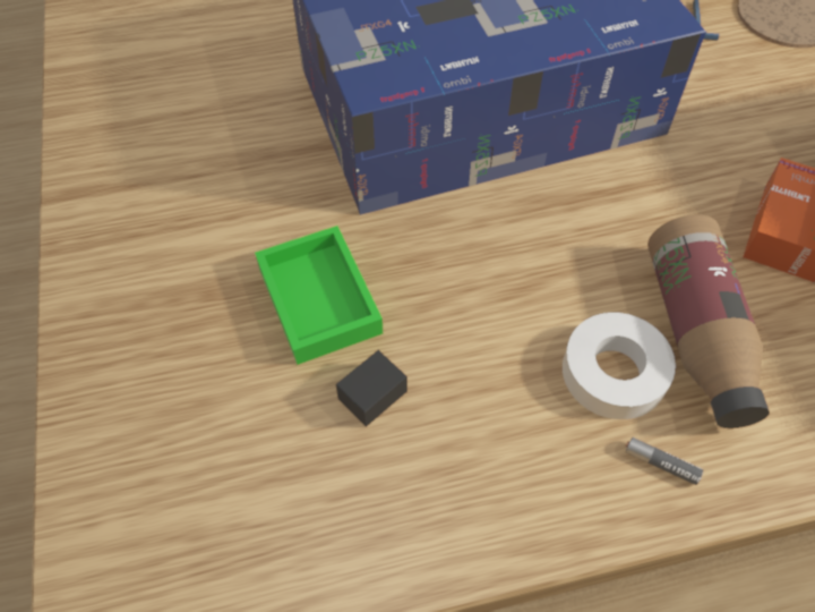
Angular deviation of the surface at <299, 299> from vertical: 90°
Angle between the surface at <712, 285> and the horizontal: 7°
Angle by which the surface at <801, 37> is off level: 1°
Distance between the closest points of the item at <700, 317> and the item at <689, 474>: 2.8 cm
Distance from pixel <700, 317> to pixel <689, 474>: 9.4 cm
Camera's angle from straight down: 33°
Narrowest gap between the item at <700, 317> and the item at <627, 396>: 0.4 cm
